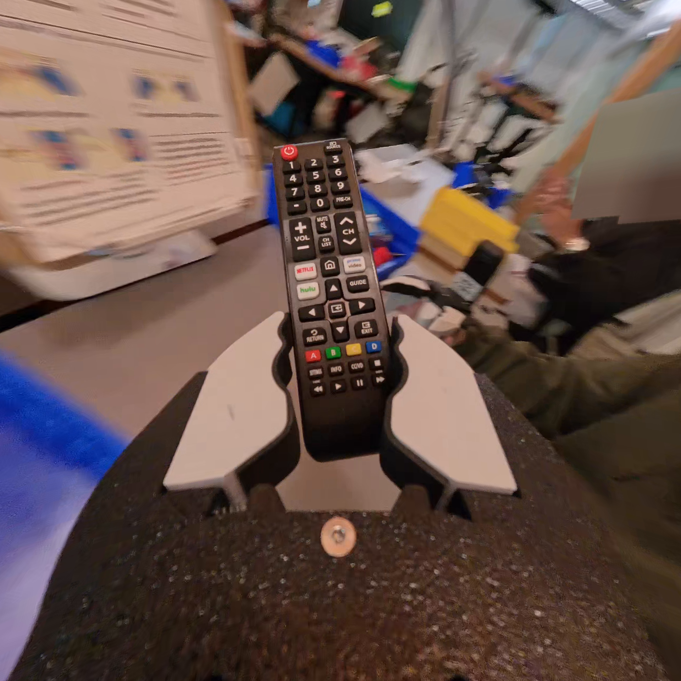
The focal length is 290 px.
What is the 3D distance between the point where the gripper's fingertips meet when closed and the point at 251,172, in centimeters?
40.4

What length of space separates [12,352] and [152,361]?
0.384 feet

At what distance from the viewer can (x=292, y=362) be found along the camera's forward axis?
374 millimetres

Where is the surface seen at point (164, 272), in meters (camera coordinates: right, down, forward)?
(-0.257, -0.100, 0.417)

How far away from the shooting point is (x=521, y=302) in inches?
40.91

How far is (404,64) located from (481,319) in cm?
639.1

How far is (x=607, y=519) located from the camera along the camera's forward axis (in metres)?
0.327

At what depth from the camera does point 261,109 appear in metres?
2.905

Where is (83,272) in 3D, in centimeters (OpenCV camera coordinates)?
(-32.5, -8.6, 36.1)

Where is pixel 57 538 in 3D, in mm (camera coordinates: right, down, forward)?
(-210, 147, 212)

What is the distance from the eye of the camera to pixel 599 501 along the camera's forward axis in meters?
0.343

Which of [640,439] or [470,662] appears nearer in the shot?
[470,662]

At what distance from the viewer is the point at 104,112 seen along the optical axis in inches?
10.22

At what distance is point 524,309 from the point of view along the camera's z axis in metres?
1.049

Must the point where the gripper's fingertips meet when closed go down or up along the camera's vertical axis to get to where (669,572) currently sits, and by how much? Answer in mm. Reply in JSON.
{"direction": "down", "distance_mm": 231}

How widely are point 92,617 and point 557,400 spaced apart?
1.936 ft

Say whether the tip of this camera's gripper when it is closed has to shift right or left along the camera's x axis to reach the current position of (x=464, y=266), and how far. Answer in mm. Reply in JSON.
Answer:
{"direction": "right", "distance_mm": 179}

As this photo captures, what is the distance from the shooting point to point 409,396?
3.23 inches

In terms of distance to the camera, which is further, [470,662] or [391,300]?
[391,300]

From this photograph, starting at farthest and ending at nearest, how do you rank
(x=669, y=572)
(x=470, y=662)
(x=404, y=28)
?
(x=404, y=28), (x=669, y=572), (x=470, y=662)

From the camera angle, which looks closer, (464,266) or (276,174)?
(276,174)

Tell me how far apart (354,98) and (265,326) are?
4698 millimetres

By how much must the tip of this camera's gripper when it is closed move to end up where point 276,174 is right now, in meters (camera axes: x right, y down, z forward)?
(-0.033, -0.076, 0.006)

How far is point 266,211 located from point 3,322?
1.446ft

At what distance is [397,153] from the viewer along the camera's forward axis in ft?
4.774

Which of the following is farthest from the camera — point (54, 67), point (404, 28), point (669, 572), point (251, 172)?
point (404, 28)

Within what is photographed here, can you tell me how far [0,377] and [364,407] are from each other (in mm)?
255
